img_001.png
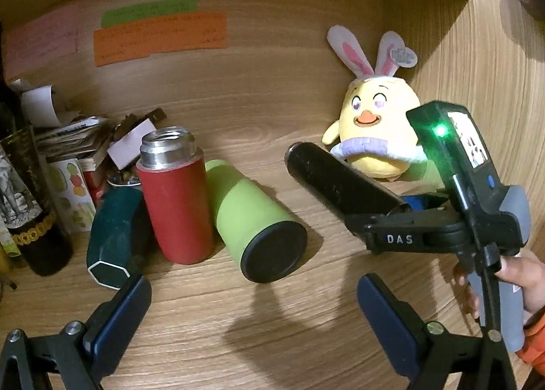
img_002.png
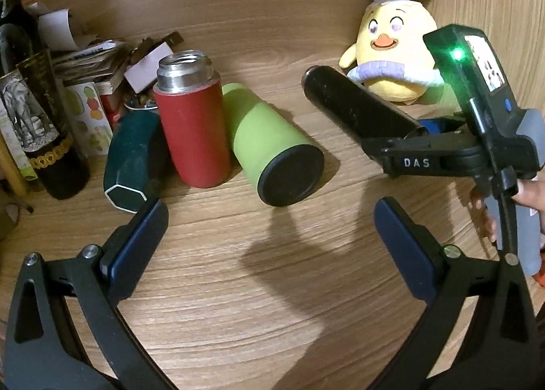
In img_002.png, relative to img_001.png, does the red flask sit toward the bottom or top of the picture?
Top

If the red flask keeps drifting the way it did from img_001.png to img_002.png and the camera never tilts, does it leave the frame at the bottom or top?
Top

